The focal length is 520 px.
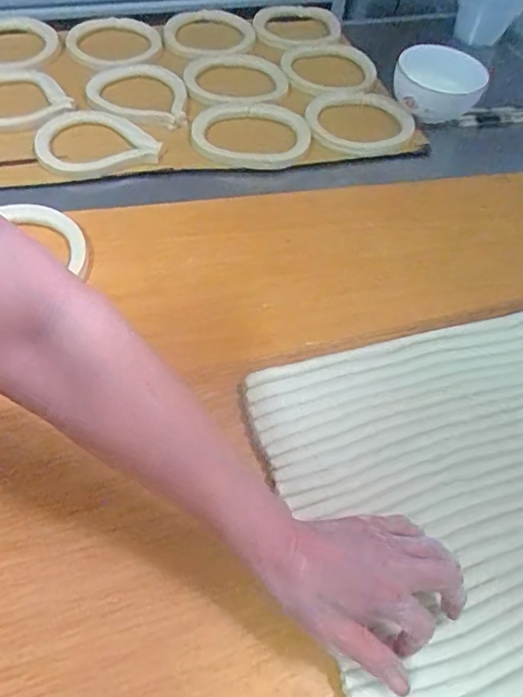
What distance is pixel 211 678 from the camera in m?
0.387

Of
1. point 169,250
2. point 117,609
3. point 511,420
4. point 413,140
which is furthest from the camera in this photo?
point 413,140

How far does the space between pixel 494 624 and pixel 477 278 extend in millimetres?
410

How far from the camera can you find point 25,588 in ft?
1.320

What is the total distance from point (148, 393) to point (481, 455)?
0.347 meters

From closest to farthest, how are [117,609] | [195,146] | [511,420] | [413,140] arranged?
[117,609] < [511,420] < [195,146] < [413,140]

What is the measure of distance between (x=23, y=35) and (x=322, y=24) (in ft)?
1.947

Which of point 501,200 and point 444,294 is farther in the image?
point 501,200

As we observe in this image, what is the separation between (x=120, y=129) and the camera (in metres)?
0.752

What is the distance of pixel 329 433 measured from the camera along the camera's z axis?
49.7cm

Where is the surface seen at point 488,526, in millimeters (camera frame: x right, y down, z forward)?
(194, 152, 471)

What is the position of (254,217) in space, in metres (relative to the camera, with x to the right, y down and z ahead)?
(-0.011, -0.173, 0.685)

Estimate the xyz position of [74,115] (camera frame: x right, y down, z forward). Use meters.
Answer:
(-0.285, -0.355, 0.762)

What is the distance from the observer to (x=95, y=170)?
0.705 meters

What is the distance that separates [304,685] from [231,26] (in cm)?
108.8

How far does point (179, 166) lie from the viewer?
2.382 ft

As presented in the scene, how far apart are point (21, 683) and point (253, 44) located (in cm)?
103.4

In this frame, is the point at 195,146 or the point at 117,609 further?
the point at 195,146

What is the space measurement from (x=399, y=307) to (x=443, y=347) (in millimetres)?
89

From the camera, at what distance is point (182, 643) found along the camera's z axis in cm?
39.7

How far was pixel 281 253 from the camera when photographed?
66.5 centimetres

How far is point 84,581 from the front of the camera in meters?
0.410
